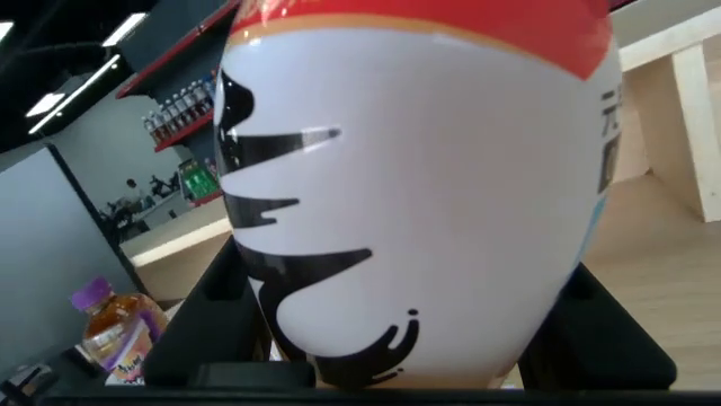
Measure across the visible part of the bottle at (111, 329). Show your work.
True size: about 6.2 cm
Edges: (98, 361), (126, 294)
Apparent size = sqrt((126 - 98)^2 + (361 - 294)^2) = 73 px
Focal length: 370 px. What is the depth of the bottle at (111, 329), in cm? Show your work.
Depth = focal length * true size / apparent size = 370 * 6.2 / 73 = 31.4 cm
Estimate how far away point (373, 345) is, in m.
0.07
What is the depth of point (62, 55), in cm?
281.7
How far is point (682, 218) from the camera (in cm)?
33.7
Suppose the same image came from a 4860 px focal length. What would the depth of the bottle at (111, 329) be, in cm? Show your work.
Depth = focal length * true size / apparent size = 4860 * 6.2 / 73 = 412.8 cm
